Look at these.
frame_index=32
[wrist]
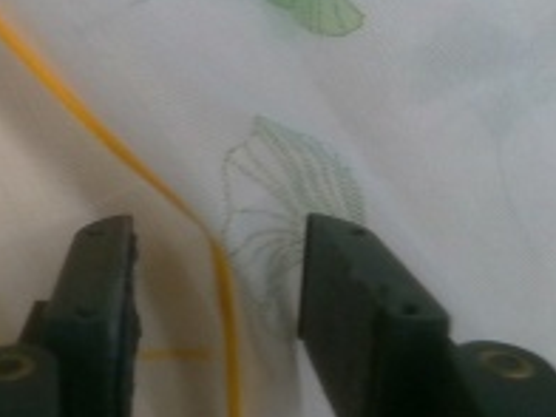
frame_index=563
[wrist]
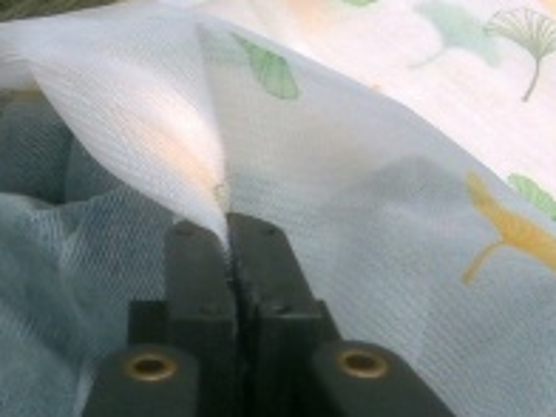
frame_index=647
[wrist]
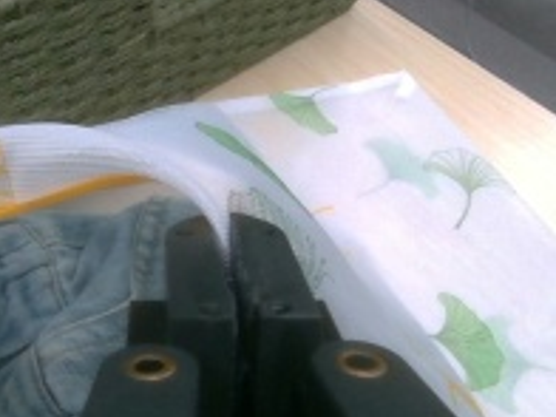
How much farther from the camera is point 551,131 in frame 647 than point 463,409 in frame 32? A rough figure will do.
404 mm

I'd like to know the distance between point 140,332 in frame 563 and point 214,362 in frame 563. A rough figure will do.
11 mm

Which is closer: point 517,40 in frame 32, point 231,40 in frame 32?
point 231,40 in frame 32

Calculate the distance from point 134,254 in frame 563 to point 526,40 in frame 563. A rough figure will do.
312 mm

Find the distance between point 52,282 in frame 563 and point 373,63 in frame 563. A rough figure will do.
245 mm

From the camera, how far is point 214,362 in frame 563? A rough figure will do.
79 mm

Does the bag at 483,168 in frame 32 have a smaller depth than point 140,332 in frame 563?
no

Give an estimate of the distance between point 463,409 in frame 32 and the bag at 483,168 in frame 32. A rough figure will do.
106 mm

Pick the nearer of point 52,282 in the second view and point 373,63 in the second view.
point 52,282 in the second view

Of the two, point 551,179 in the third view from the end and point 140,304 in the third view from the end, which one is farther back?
point 551,179 in the third view from the end

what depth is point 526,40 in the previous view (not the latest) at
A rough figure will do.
373 mm

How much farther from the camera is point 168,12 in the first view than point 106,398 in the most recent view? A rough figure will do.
72 mm

